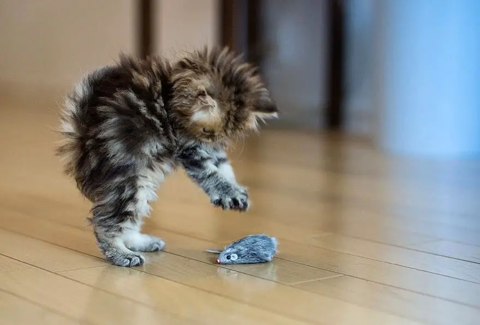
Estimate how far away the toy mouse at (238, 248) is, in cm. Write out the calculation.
Endpoints: (206, 250), (277, 246)
Physical size ≈ 5.8 cm
Apparent size = sqrt((277 - 206)^2 + (250 - 246)^2) = 71 px
Focal length ≈ 1870 px
Depth = focal length * physical size / apparent size = 1870 * 5.8 / 71 = 152.8 cm
